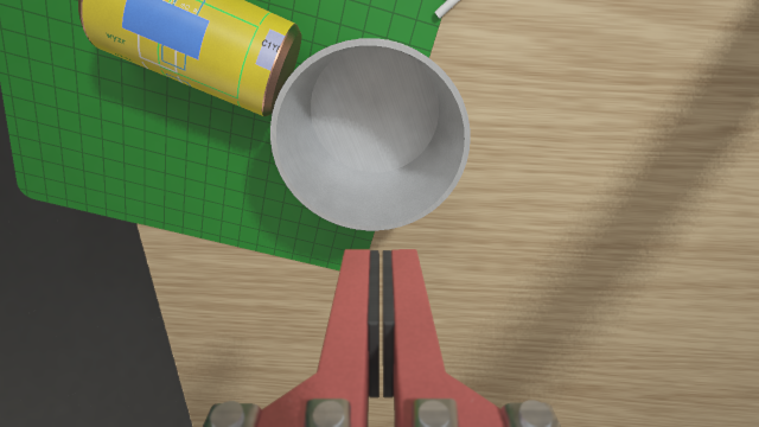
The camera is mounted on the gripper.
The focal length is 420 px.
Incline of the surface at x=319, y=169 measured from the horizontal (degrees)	82
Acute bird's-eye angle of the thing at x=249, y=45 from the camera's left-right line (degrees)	23
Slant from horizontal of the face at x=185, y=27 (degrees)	18
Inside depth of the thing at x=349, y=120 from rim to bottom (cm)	7
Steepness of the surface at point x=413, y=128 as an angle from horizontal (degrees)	0
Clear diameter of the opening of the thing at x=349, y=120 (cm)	12
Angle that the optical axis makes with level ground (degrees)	61
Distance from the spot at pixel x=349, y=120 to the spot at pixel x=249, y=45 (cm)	10
